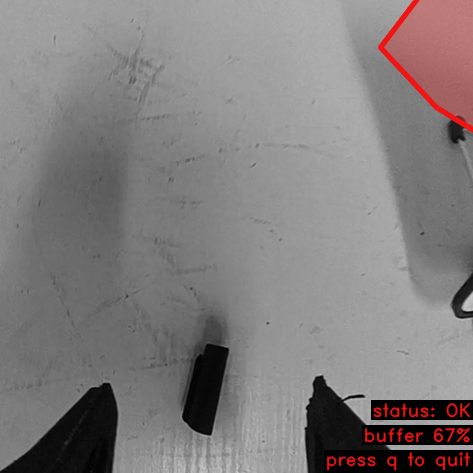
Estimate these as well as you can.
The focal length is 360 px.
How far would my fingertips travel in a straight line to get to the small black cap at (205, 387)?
approx. 61 millimetres
